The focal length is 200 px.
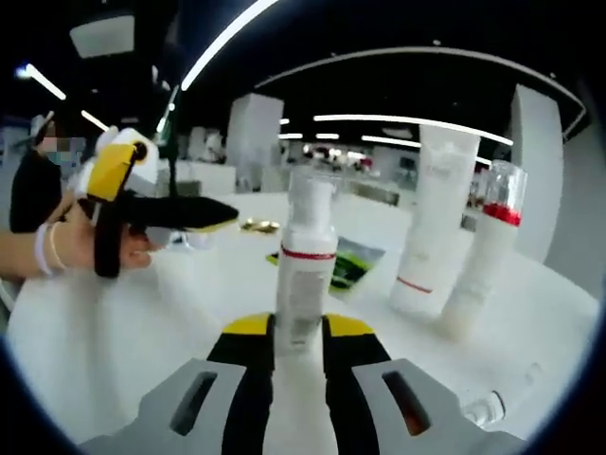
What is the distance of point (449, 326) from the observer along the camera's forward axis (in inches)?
5.28

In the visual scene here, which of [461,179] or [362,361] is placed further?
[461,179]

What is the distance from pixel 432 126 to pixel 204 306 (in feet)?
0.90

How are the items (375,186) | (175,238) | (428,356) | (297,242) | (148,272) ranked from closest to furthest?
1. (297,242)
2. (428,356)
3. (148,272)
4. (175,238)
5. (375,186)

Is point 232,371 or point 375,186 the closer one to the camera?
point 232,371

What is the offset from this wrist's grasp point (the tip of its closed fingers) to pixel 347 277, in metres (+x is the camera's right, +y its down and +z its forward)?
(0.048, 0.007, 0.112)

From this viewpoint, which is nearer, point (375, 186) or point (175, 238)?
point (175, 238)

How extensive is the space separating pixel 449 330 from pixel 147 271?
34.2 cm

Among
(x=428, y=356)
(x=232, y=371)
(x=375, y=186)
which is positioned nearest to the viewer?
(x=232, y=371)

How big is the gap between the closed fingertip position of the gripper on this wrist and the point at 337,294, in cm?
8.7

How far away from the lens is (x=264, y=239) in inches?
13.11

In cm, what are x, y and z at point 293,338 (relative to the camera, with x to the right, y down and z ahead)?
(-0.5, 7.2, 11.5)

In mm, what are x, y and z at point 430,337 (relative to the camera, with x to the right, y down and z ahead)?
(126, 108, 143)

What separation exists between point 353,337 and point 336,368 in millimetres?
23

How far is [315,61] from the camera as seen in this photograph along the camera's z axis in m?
2.46

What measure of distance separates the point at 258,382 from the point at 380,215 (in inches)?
25.27

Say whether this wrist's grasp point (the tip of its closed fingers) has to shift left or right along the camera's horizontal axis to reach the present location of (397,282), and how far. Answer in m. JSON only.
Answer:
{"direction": "right", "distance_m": 0.088}

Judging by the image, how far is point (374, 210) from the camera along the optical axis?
0.70 metres

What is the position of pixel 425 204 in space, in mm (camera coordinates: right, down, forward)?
(111, -20, 153)

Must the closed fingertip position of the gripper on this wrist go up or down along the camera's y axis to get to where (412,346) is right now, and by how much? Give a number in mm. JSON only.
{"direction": "down", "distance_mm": 52}

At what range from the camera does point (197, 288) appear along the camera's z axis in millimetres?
189

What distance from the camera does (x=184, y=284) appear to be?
0.623 feet

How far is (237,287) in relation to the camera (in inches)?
8.01

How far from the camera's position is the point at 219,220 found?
0.485 feet

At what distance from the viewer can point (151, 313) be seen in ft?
0.46

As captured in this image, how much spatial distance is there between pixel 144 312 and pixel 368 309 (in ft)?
0.74

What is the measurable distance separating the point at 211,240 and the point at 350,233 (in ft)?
0.91
